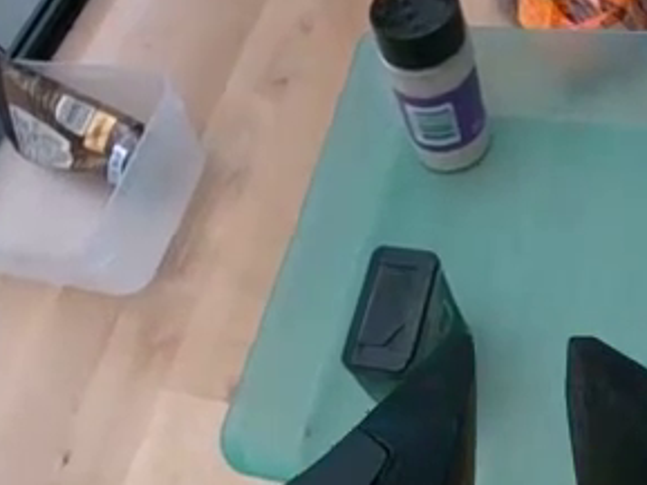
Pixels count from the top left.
What's the distance from my viewpoint to point x=83, y=231?
491 mm.
point x=509, y=21 vs point x=213, y=32, which is further away
Point x=213, y=32.
Is point x=473, y=61 at less than 200 mm from the camera? (yes/no)
No.
